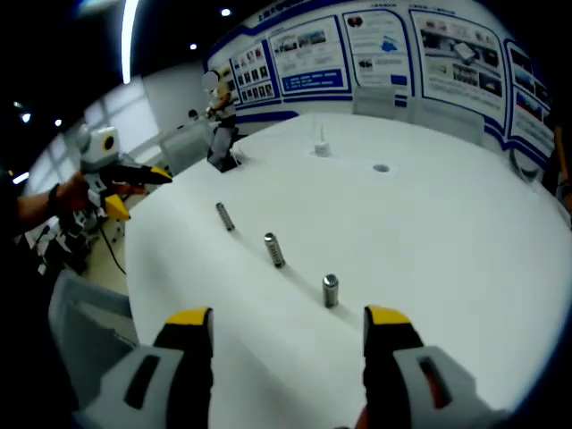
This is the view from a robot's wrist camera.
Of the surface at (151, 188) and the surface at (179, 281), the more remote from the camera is the surface at (151, 188).
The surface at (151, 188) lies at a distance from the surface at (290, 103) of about 2398 millimeters.
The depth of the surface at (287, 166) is 487 millimeters.
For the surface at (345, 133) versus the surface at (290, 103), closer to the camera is the surface at (345, 133).
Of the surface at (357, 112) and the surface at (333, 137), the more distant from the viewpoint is the surface at (357, 112).
